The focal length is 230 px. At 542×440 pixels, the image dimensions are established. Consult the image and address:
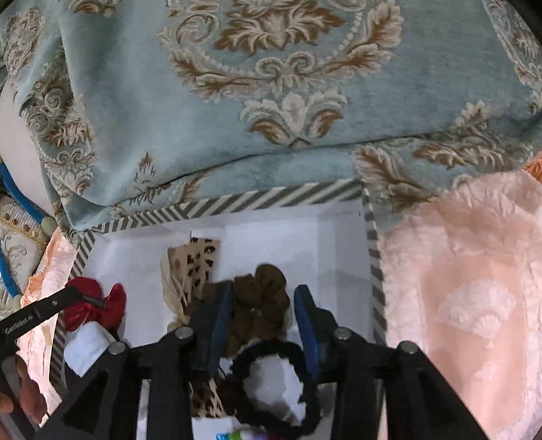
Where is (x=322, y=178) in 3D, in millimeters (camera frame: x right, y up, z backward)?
(38, 31, -164)

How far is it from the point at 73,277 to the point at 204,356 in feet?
0.889

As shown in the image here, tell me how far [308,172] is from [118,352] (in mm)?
166

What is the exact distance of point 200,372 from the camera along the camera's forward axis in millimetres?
60

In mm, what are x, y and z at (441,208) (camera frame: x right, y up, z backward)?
(123, 10, -127)

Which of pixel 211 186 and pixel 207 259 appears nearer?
pixel 207 259

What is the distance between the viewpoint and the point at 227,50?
0.144 m

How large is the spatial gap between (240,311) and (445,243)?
0.148 metres

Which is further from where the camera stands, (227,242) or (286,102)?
(227,242)

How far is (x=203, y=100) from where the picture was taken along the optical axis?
6.65 inches

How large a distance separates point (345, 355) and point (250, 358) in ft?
0.249

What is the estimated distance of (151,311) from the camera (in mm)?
169

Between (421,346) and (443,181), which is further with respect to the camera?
(443,181)

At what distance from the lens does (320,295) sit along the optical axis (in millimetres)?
136

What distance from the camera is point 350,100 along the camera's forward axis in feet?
0.489

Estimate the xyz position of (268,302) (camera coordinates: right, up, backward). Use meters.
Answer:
(-0.001, -0.046, -0.120)

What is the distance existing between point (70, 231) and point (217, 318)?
1.342 ft

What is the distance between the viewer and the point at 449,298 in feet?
0.344

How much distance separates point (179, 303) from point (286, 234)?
9.4 cm

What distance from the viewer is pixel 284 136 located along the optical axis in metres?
0.170

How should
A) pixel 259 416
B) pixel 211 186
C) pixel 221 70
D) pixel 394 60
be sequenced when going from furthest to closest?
1. pixel 211 186
2. pixel 221 70
3. pixel 394 60
4. pixel 259 416

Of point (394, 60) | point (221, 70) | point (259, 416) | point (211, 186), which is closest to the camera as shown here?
point (259, 416)

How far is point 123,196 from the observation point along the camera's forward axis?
0.809ft
